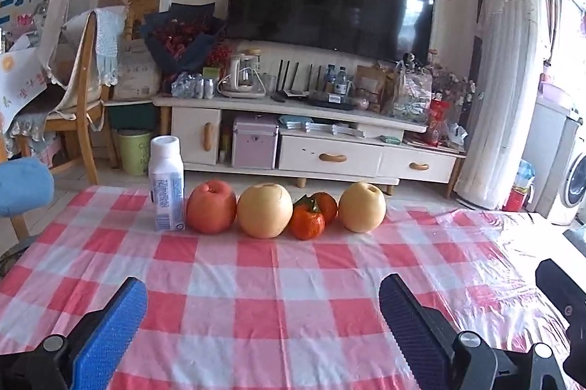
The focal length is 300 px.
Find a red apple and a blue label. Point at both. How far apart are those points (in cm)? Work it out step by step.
Red apple: at (211, 206), depth ~ 40.4 cm
Blue label: at (166, 186), depth ~ 38.3 cm
Difference in the image plane ~ 6.5 cm
Depth difference = 40.4 - 38.3 = 2.1 cm
Distance = sqrt(difference in the image plane**2 + depth difference**2) = sqrt(6.5**2 + 2.1**2) = 6.8 cm
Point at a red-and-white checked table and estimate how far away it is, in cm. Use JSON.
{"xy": [264, 341], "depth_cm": 27.4}
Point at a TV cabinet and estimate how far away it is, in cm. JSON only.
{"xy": [311, 139], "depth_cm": 144.9}
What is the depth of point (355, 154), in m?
1.495
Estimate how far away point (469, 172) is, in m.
1.530
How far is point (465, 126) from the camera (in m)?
1.600
